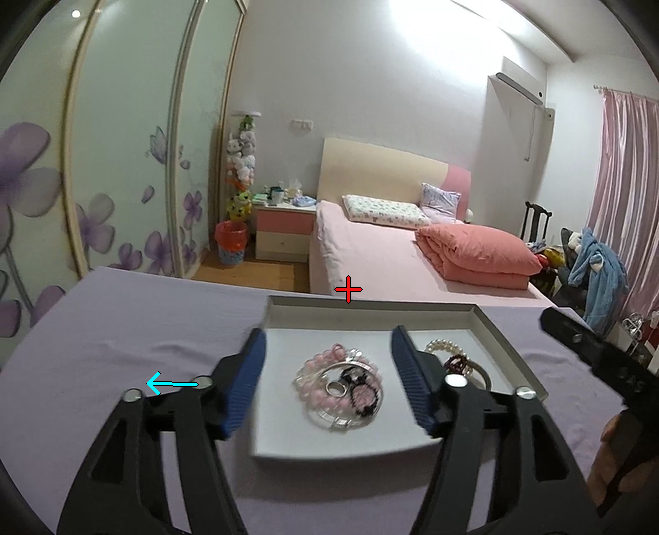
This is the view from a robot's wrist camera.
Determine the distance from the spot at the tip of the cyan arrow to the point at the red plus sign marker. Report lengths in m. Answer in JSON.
{"result_m": 0.86}
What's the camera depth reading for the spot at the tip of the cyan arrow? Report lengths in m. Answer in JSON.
{"result_m": 0.19}
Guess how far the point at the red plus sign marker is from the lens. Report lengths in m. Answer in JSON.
{"result_m": 1.00}
